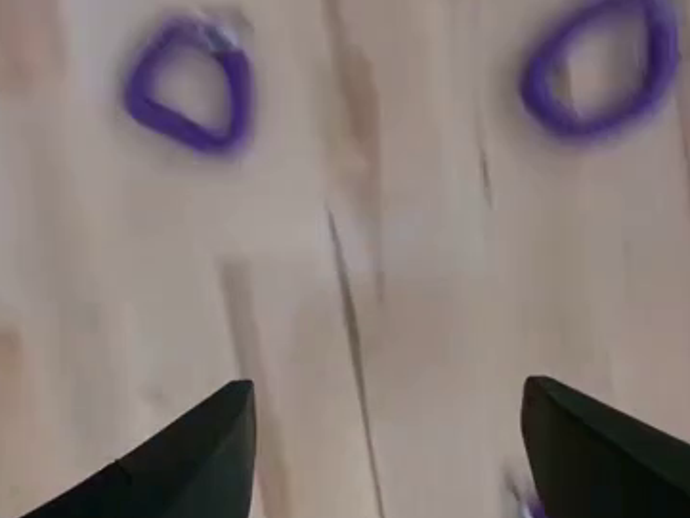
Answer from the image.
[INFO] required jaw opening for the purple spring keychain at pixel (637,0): 5.2 cm
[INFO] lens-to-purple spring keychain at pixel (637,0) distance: 19.7 cm
